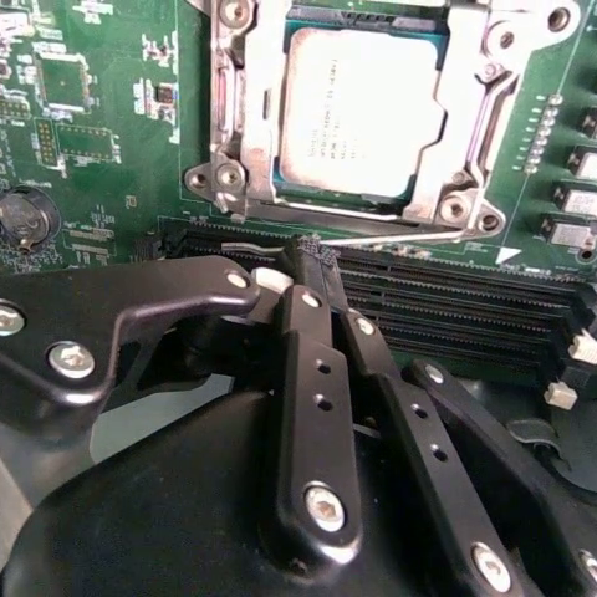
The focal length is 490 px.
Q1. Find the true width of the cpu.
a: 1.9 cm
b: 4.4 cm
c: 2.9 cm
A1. b

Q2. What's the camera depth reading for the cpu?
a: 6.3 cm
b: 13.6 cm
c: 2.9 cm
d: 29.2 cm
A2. b

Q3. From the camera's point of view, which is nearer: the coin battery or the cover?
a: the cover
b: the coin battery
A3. a

